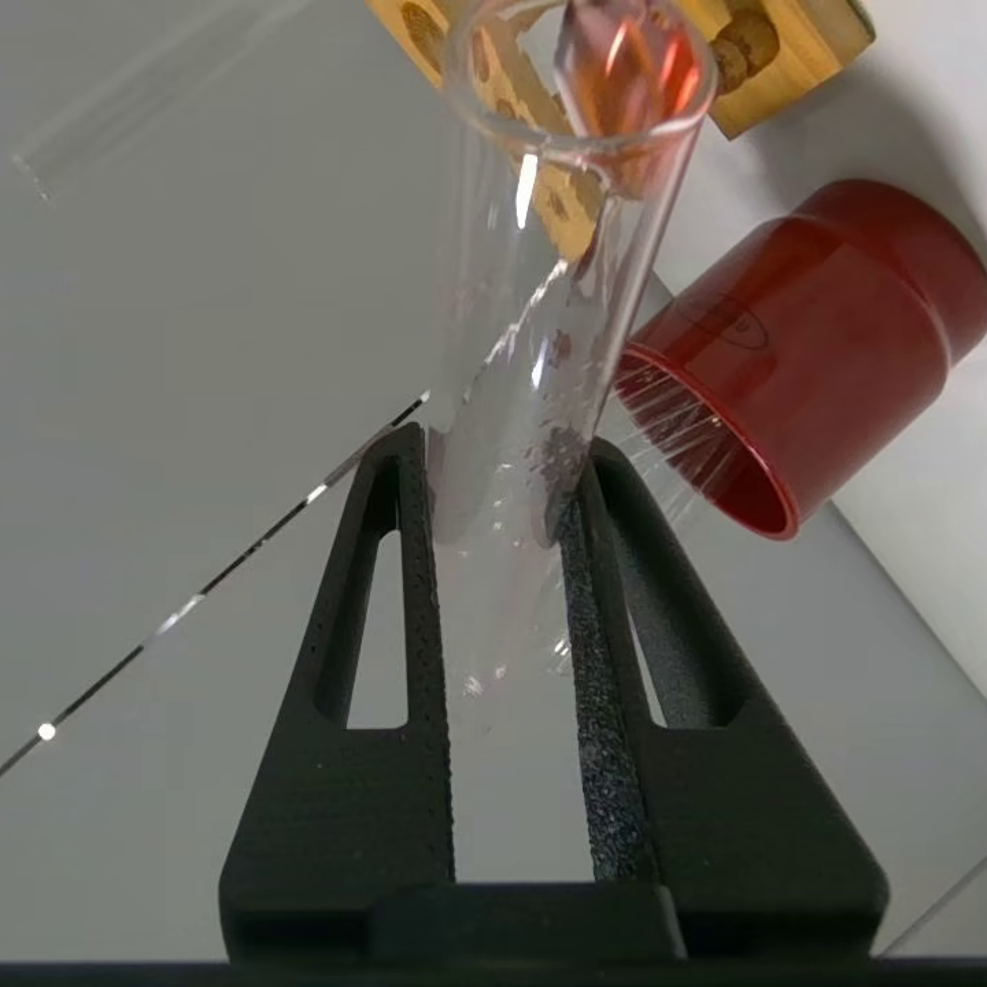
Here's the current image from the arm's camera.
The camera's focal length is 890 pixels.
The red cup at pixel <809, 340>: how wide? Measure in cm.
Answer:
Probably around 7.3 centimetres.
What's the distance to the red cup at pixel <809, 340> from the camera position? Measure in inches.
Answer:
9.7 inches, roughly.
